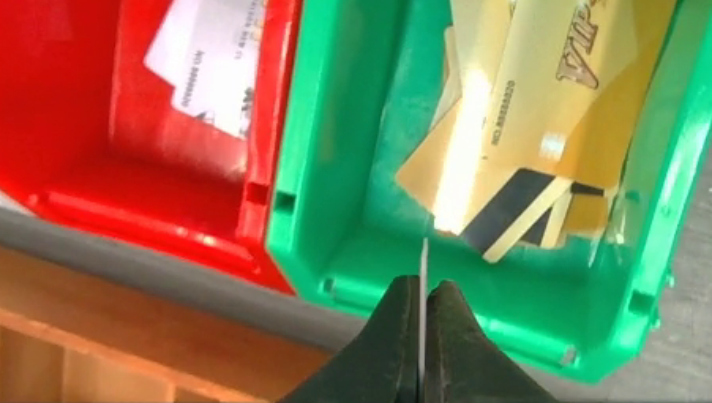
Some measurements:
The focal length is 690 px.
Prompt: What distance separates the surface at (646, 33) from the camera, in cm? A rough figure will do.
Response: approx. 23 cm

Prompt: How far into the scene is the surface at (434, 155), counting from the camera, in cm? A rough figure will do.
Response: approx. 27 cm

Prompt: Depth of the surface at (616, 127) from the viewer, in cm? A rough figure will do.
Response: approx. 24 cm

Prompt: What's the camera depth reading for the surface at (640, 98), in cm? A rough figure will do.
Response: approx. 24 cm

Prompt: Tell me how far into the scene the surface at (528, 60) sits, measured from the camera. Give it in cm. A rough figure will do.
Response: approx. 24 cm

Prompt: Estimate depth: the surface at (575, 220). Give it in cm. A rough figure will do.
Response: approx. 26 cm

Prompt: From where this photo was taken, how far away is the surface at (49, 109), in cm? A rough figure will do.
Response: approx. 28 cm

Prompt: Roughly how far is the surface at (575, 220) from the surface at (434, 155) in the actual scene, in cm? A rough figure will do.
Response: approx. 6 cm

